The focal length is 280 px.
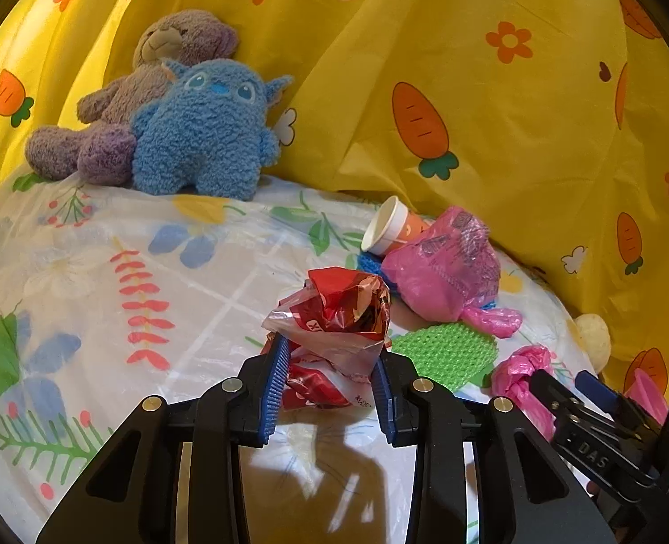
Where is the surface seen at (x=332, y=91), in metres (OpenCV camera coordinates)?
(-0.001, -0.223, 0.284)

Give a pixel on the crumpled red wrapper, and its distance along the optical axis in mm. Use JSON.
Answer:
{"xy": [332, 336], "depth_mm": 101}

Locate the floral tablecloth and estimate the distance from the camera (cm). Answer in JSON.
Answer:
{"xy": [108, 274], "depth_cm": 16.5}

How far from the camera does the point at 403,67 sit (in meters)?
0.309

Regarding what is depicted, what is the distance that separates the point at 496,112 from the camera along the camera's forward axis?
1.012 ft

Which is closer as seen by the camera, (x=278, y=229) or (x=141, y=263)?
(x=141, y=263)

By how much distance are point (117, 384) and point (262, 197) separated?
0.282 m

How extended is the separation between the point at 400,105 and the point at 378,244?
0.793 ft

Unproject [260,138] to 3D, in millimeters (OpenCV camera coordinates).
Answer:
(-95, -173, 313)

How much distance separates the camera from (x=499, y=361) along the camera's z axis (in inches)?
9.45

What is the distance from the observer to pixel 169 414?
0.211ft

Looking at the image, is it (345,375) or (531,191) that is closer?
(345,375)

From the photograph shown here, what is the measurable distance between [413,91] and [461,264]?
11.96 inches

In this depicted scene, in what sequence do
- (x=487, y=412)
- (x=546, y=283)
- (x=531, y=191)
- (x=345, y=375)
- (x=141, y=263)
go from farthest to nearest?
(x=546, y=283) → (x=531, y=191) → (x=141, y=263) → (x=345, y=375) → (x=487, y=412)

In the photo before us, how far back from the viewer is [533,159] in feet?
0.988

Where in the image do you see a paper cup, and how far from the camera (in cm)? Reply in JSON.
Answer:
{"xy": [389, 227], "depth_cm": 27.2}

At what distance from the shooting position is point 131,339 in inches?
5.42

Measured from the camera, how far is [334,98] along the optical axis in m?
0.289

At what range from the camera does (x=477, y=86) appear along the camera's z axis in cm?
30.6

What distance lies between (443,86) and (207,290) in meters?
0.425
